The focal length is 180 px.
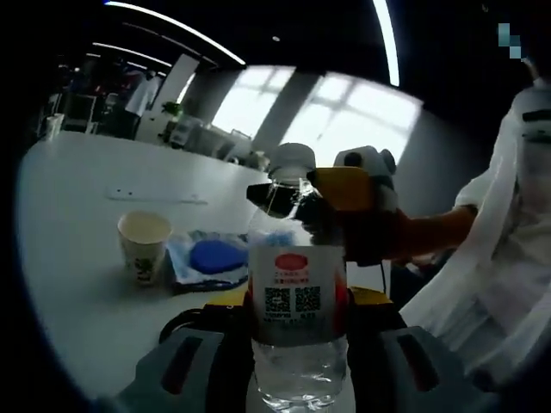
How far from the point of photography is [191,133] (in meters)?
1.210

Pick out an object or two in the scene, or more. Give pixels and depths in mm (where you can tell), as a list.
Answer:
- clear water bottle (297, 258)
- white table (77, 172)
- white power strip (155, 195): 358 mm
- paper cup (144, 246): 144 mm
- blue lid (215, 256): 294 mm
- black cable (177, 321)

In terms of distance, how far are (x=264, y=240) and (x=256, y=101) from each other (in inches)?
149.58

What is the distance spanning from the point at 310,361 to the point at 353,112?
2.802 m

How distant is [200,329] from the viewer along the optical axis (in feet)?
0.211

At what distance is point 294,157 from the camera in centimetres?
13.2

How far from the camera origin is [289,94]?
2.721 metres

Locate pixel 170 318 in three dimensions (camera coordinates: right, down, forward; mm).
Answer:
(-147, 128, 155)

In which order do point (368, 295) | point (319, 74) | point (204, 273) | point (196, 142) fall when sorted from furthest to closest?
point (319, 74), point (196, 142), point (204, 273), point (368, 295)

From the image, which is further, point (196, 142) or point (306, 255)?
point (196, 142)

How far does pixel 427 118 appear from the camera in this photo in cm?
177.8

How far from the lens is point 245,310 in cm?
8.2

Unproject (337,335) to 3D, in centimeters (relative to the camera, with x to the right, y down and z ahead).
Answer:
(2.4, 6.6, 8.0)

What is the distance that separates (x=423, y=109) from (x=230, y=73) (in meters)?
4.423

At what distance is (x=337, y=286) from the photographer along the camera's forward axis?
0.289ft

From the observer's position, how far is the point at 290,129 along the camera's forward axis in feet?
8.929

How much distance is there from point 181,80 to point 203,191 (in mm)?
5247

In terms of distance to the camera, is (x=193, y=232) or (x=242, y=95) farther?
(x=242, y=95)
